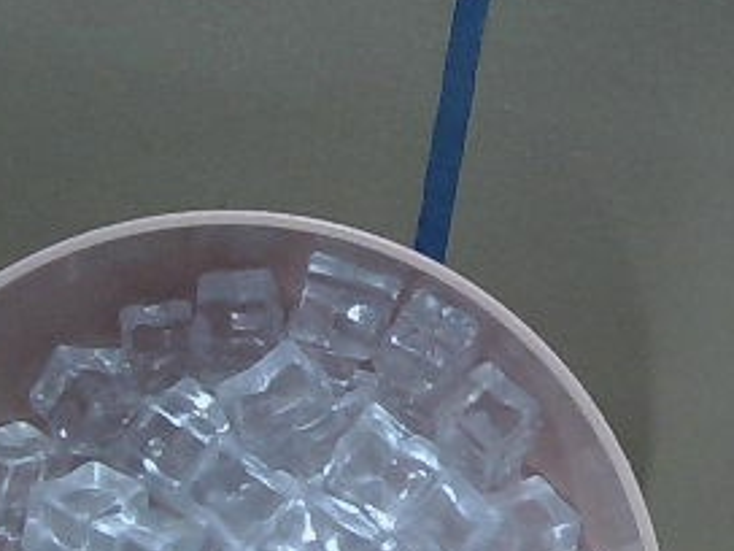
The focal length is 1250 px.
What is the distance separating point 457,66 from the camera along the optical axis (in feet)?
1.249

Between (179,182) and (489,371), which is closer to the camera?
(489,371)

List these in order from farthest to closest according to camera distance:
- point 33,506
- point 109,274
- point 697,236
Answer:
1. point 697,236
2. point 33,506
3. point 109,274

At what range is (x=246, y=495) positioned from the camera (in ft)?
1.087

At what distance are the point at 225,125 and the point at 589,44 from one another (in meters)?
0.114

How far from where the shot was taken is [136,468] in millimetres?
340

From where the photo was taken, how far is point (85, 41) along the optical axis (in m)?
0.390

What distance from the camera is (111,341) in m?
0.347

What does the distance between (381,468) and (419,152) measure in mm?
104

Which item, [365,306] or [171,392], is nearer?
[365,306]

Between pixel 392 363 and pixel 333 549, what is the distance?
0.052 m

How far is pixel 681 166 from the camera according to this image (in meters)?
0.375

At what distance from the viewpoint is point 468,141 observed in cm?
38.1

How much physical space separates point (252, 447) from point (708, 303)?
0.146 metres

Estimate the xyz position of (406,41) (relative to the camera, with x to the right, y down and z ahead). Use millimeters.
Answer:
(12, -71, 382)

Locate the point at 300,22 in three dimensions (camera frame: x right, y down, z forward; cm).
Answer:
(-2.0, -7.7, 38.4)

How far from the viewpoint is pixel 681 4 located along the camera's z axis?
14.75 inches

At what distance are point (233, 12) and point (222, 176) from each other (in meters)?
0.050

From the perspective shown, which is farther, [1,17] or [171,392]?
[1,17]

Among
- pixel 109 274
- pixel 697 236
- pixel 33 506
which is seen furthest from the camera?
pixel 697 236

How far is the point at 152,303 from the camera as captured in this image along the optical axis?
1.119 ft

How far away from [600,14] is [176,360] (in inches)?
6.41

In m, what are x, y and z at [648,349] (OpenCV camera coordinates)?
(0.087, 0.023, 0.377)
